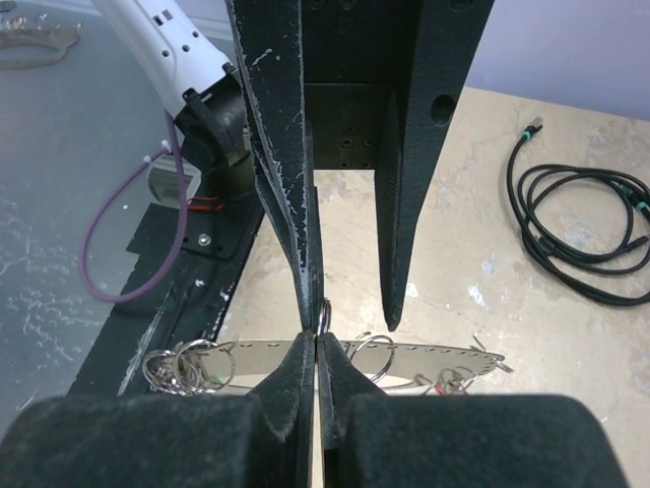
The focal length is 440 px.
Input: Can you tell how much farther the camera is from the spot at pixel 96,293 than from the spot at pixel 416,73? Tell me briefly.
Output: Something like 31.7 cm.
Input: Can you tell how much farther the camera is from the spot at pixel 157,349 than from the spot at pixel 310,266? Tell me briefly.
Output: Something like 27.7 cm.
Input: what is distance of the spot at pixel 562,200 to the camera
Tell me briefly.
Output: It's 53.5 cm away.
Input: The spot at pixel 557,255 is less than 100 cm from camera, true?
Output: Yes.
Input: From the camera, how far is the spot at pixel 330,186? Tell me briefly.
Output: The spot at pixel 330,186 sits about 53.9 cm away.
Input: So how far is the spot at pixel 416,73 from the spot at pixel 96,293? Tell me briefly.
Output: Roughly 42.5 cm.
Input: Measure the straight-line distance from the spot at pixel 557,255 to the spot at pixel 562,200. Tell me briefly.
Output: Looks like 8.5 cm.
